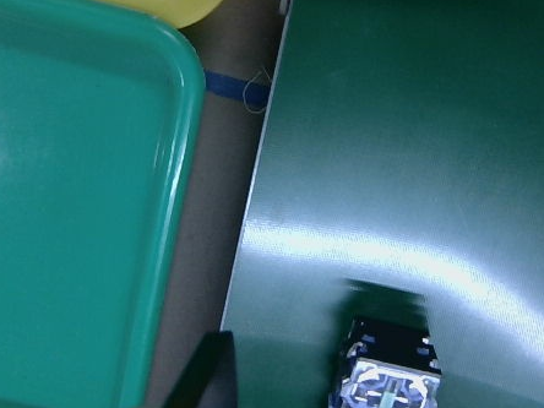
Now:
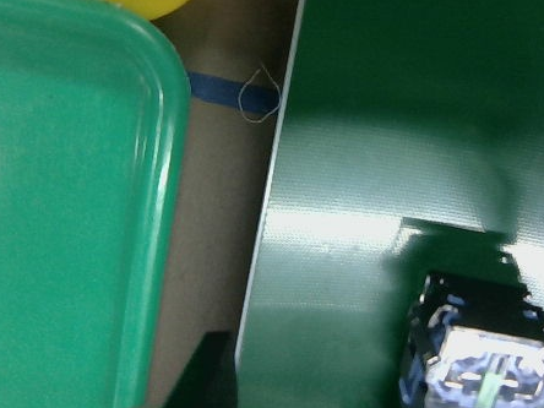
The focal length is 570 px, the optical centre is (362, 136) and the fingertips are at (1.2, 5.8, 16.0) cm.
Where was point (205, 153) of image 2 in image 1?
[214, 137]
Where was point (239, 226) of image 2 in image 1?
[238, 199]
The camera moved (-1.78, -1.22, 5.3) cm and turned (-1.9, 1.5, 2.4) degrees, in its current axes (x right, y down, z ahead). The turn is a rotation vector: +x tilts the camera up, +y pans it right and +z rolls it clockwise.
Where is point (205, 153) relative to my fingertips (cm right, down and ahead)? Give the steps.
In image 1: (214, 137)
Lens distortion: small
Corrected for the turn = (214, 137) rotated by (1.9, -1.5, -2.4) degrees = (198, 125)
Parallax in y = 125 - 153 = -28 px
Pixels from centre = 125 - 136 = -11 px
Depth = (focal length × move down - pixels from centre × move ahead) / parallax = (570 × (-1.22) - (-11) × 5.3) / (-28) = (-695.4 - (-58.3)) / (-28) = -637.1 / (-28) = 22.8 cm
Right of the camera = (x - centre x) × depth / focal length = (205 - 362) × 22.8 / 570 = -6.3 cm
Down from the camera = (y - centre y) × depth / focal length = (153 - 136) × 22.8 / 570 = 0.7 cm
Offset = (right, down, depth) - fingertips = (-6.3, 0.7, 22.8) - (1.2, 5.8, 16.0) = (-7.5, -5.1, 6.8) cm
Between the fingers? no
